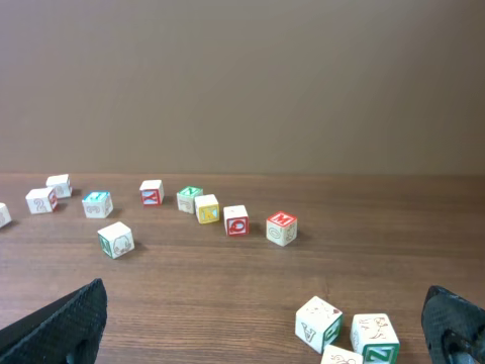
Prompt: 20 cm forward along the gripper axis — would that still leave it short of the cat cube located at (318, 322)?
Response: Nope.

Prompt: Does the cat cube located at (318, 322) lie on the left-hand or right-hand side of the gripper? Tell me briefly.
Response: To grasp the cat cube located at (318, 322), the jaws have to slide right.

